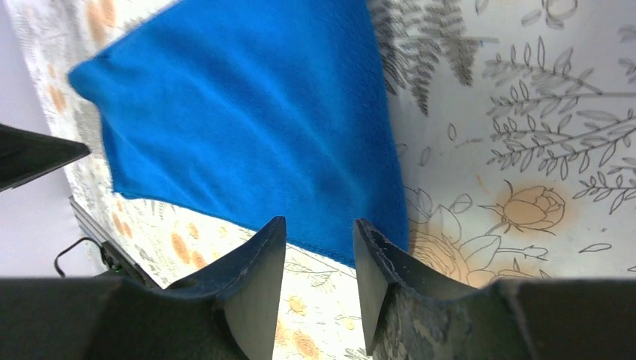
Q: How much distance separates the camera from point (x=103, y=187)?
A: 49.1 cm
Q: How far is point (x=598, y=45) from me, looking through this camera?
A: 9.2 cm
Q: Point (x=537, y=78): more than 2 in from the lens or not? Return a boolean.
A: True
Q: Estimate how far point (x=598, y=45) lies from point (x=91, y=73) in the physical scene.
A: 37.6 cm
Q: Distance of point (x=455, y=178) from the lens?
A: 13.2 cm
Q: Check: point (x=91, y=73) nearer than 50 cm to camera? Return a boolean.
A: True
